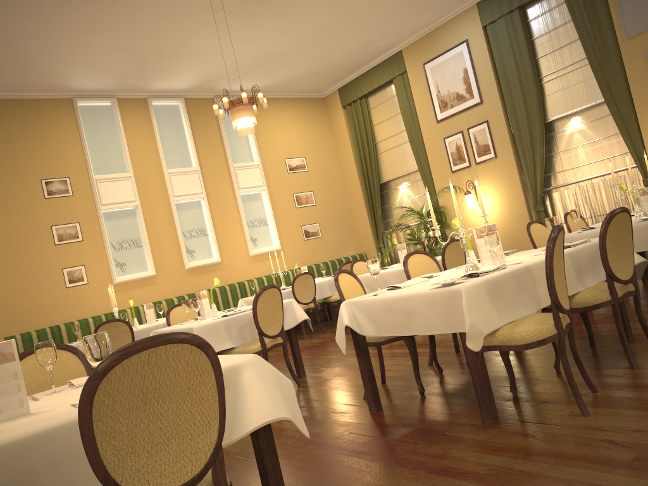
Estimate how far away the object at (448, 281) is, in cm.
314.3
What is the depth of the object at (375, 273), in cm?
370.0
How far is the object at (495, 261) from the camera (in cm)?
441.5
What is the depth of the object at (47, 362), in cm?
245.7
